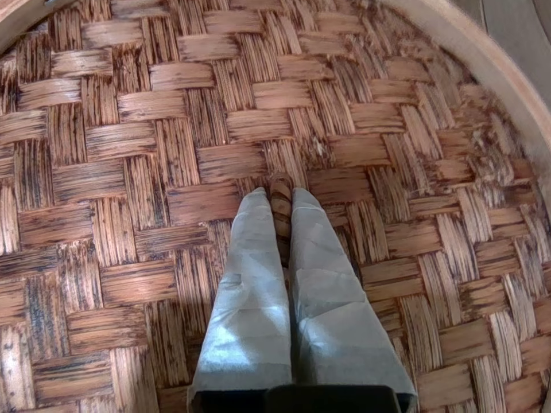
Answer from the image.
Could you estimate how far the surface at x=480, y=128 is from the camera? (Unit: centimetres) 17.2 centimetres
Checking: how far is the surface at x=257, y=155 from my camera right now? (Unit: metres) 0.144 metres
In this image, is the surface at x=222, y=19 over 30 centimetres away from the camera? no
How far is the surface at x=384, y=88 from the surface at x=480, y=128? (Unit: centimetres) 4.8 centimetres
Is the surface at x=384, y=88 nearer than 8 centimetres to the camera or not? no
